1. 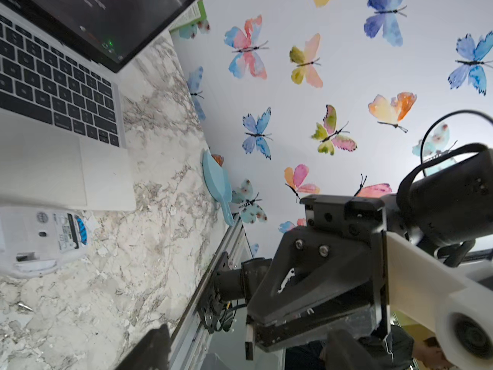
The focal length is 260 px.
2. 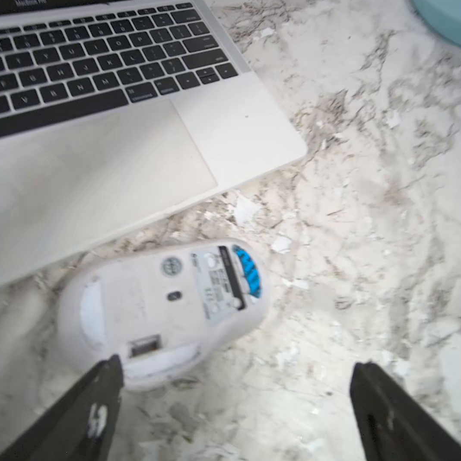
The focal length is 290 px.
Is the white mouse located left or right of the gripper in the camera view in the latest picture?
left
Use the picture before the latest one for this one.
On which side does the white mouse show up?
left
